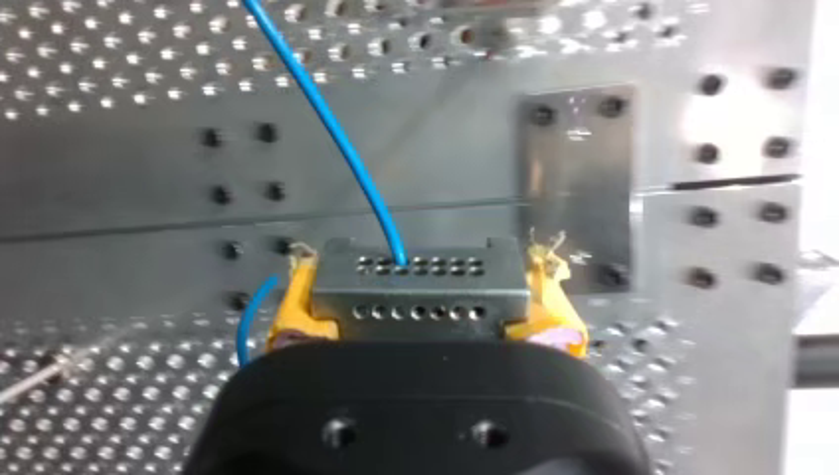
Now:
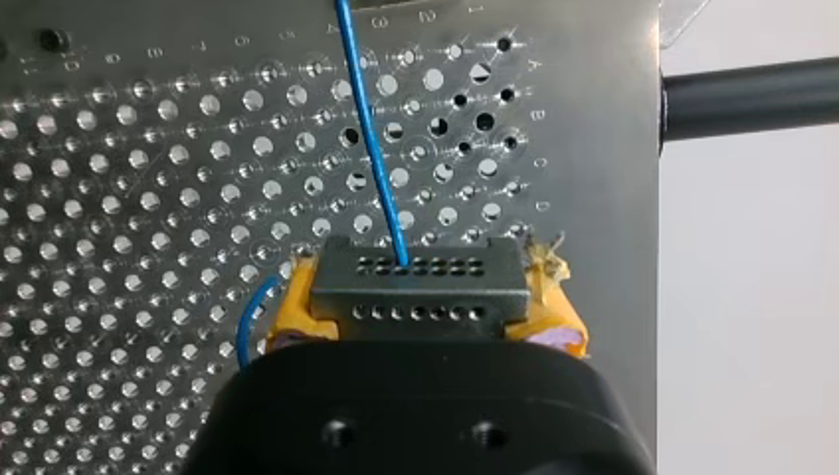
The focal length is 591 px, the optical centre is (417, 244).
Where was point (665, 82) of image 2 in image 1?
[801, 339]
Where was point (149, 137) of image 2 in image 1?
hidden
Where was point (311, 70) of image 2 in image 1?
hidden
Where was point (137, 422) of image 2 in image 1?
out of view
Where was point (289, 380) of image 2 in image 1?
on the gripper
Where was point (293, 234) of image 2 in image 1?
hidden
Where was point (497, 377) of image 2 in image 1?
on the gripper
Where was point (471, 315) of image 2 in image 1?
moved
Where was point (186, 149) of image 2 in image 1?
hidden
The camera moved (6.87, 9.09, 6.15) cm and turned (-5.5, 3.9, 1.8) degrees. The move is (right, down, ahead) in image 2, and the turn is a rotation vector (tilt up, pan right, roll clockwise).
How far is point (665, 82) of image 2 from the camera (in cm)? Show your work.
Same point in image 1: (801, 339)
Lens distortion: small
Without the rotation = (801, 339) rotated by (5.5, -3.9, -1.8) degrees = (745, 268)
Disparity in y = 268 − 82 = 186 px
Pixels from centre = 268 − 244 = 24 px
Depth = (focal length × move down − pixels from centre × move ahead) / disparity = (591 × 9.09 − 24 × 6.15) / 186 = (5372.19 − 147.6) / 186 = 5224.59 / 186 = 28.1 cm
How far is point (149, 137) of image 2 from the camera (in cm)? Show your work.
Same point in image 1: hidden, so can't triangulate
Depth by eye ≈ 27.6 cm
